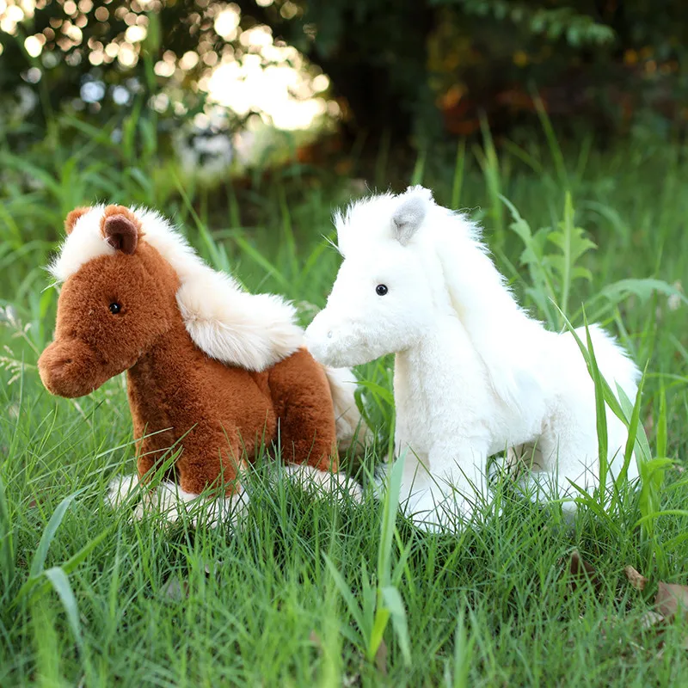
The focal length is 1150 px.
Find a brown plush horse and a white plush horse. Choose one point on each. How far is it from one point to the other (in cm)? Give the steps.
Brown plush horse: pixel (187, 353), depth ≈ 98.8 cm
White plush horse: pixel (461, 357), depth ≈ 96.4 cm
Difference across the image ≈ 23.2 cm
Depth difference = 98.8 − 96.4 = 2.4 cm
Total distance = √(difference across the image² + depth difference²) = √(23.2² + 2.4²) = 23.3 cm
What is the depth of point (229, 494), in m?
0.987
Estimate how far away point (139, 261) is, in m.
0.962
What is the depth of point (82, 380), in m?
0.941
